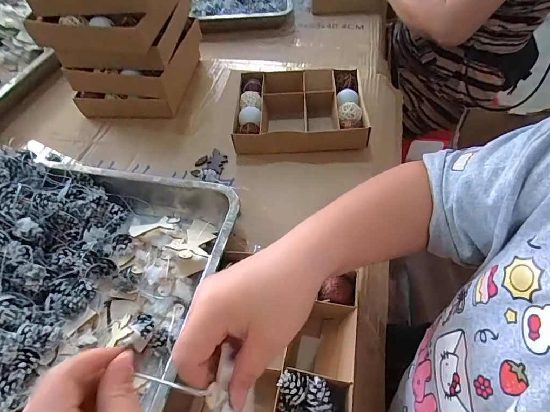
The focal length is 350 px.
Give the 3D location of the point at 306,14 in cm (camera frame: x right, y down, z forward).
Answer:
(8.1, -48.0, 88.4)

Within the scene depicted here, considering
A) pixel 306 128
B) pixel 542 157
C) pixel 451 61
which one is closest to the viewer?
pixel 542 157

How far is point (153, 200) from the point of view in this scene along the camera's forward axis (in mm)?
485

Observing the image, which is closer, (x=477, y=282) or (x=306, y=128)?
(x=477, y=282)

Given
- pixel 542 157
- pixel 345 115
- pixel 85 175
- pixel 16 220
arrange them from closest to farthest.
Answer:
pixel 542 157 < pixel 16 220 < pixel 85 175 < pixel 345 115

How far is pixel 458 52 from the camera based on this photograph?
780 mm

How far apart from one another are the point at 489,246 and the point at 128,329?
342 mm

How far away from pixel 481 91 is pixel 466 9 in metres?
0.258

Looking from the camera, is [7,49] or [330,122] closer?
[330,122]

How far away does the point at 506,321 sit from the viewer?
0.219 metres

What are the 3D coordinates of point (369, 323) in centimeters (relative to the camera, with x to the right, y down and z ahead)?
(10.6, 13.2, 39.1)

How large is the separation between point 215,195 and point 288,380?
24.1 cm

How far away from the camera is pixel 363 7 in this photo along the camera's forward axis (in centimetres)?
84.3

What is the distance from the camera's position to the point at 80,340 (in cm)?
36.9

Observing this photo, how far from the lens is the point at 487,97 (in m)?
0.868

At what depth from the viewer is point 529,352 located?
0.650ft

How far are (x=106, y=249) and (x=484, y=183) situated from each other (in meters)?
0.412

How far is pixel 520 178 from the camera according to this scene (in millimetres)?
237

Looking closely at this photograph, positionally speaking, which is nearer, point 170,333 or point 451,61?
point 170,333

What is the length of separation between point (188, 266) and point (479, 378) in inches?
12.13

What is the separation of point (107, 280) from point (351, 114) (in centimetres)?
40.7

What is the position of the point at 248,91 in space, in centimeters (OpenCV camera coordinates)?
(-4.4, -19.4, 60.4)

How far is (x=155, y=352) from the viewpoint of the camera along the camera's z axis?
0.362 meters
